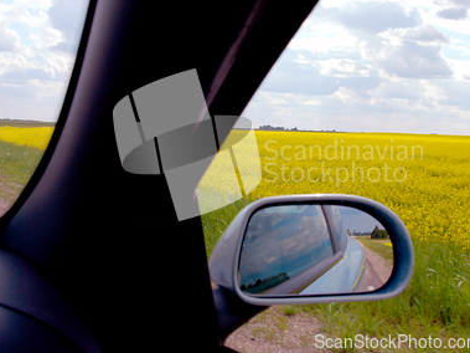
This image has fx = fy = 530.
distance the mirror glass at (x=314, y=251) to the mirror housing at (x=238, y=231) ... 127 mm
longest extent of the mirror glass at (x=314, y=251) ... 179 mm
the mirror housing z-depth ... 549 mm
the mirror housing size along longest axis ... 213 mm
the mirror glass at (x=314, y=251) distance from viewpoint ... 634 mm
